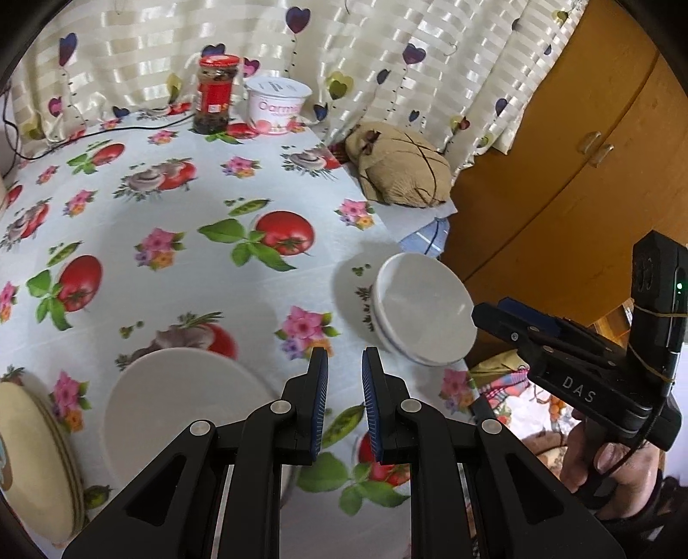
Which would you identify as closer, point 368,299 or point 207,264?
point 207,264

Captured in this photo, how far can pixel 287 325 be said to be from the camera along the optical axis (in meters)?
0.23

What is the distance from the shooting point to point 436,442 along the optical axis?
6.0cm

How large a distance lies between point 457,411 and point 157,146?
1.788 feet

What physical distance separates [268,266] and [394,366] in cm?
16.0

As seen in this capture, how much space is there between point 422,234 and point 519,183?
16.34 inches

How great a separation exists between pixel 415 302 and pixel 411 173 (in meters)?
0.40

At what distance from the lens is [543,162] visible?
57.4cm

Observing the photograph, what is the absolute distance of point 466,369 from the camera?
0.27 m

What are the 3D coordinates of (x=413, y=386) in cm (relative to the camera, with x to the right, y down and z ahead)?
(7.1, 9.6, 24.3)

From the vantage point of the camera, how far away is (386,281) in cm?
24.3

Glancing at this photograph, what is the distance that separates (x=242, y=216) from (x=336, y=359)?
7.36 inches

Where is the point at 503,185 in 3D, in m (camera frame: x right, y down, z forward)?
(0.541, -0.347, 0.720)

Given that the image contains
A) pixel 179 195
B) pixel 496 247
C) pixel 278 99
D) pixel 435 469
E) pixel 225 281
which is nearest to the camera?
pixel 435 469

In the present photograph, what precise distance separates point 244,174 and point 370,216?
0.18 meters

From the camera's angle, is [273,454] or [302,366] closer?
[273,454]

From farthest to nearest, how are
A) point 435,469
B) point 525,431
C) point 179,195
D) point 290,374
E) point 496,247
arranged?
point 496,247 > point 525,431 > point 179,195 > point 290,374 > point 435,469

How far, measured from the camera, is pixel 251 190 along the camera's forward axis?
0.30 metres

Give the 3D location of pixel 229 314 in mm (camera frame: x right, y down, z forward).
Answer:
(-99, 23, 219)

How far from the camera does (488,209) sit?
0.80 m

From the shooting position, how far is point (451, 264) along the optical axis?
1.01 metres

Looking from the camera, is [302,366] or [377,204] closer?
[302,366]

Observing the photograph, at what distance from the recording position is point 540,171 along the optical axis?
0.59 meters
